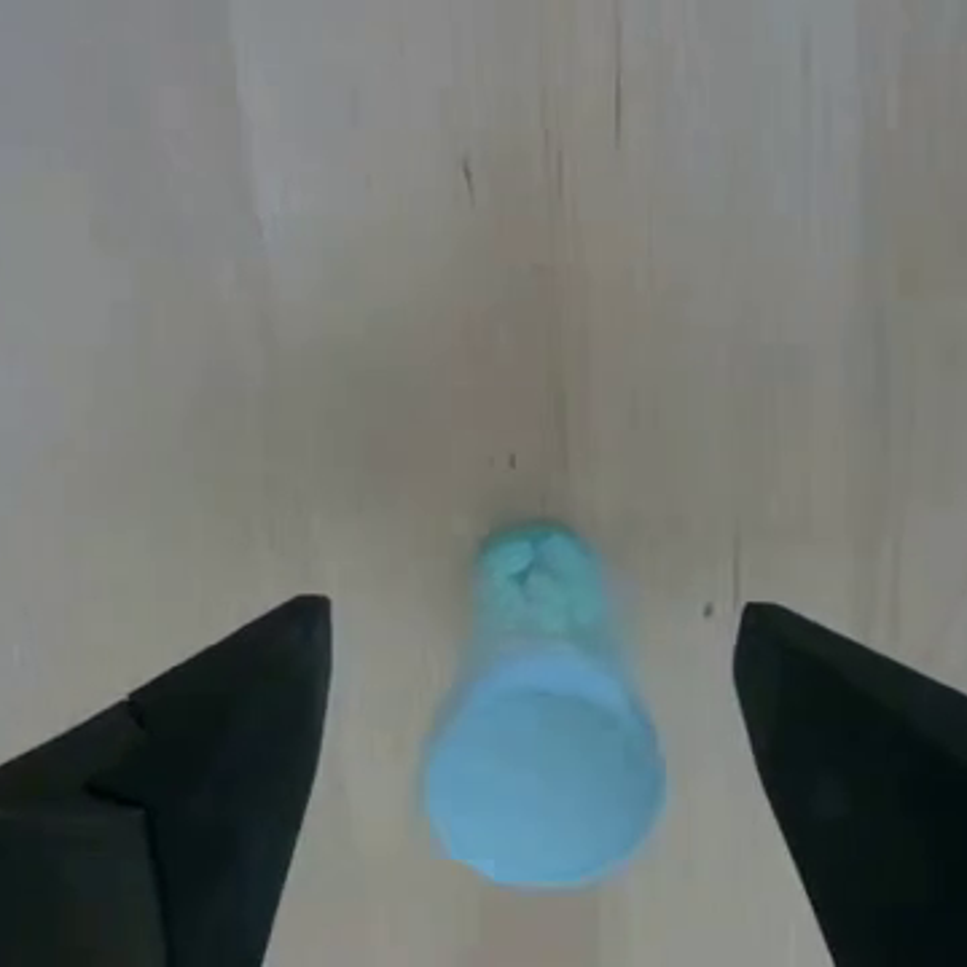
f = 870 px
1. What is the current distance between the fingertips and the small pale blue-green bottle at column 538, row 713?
Approximately 0.9 inches.
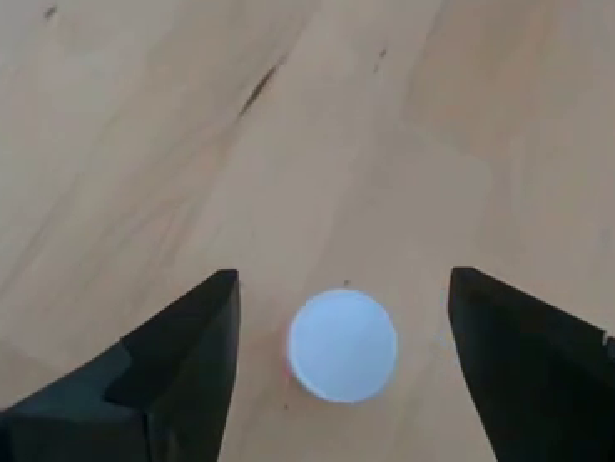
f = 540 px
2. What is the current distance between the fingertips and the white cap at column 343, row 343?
Approximately 0.9 inches.
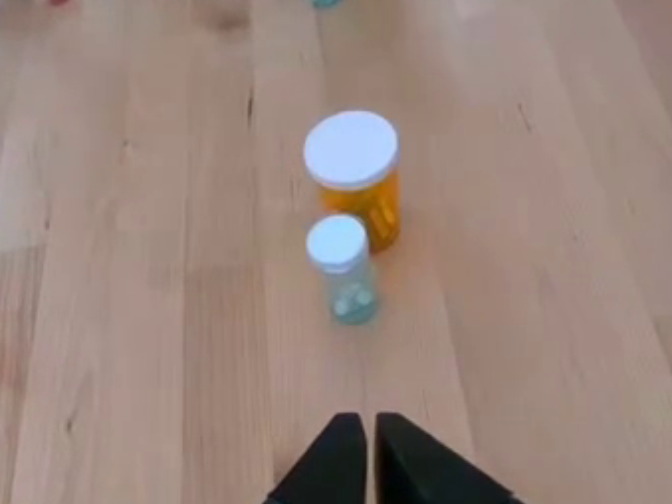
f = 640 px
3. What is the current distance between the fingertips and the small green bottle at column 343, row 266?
Approximately 7.2 inches.
